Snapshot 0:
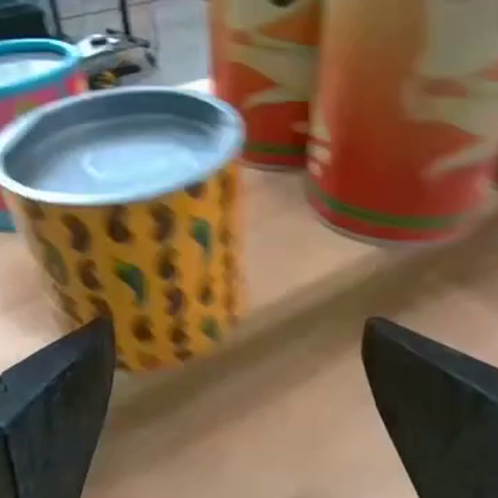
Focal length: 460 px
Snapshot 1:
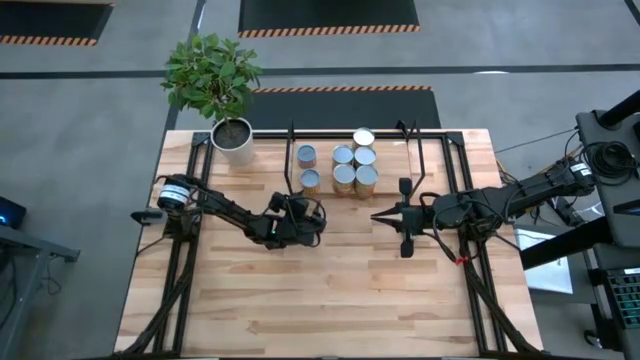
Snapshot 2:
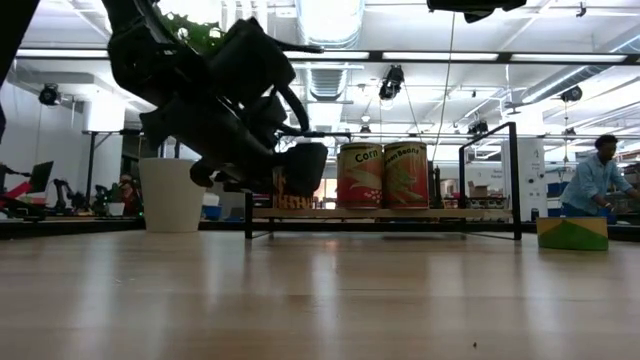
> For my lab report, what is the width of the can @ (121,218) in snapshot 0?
The width of the can @ (121,218) in snapshot 0 is 51 millimetres.
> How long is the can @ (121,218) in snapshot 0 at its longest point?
The span of the can @ (121,218) in snapshot 0 along its longest direction is 80 millimetres.
